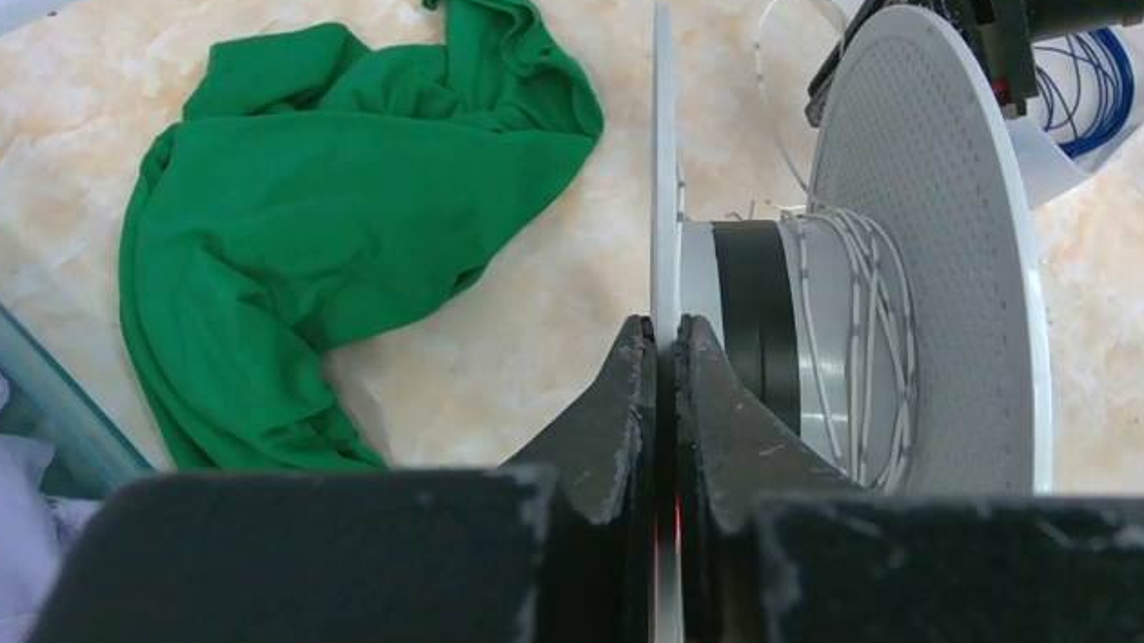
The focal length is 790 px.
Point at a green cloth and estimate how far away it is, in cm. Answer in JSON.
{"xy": [355, 166], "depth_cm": 38.8}
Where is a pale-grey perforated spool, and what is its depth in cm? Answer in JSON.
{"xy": [916, 169], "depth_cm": 18.1}
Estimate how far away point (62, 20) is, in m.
0.446
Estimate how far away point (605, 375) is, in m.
0.111
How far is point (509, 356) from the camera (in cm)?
42.5
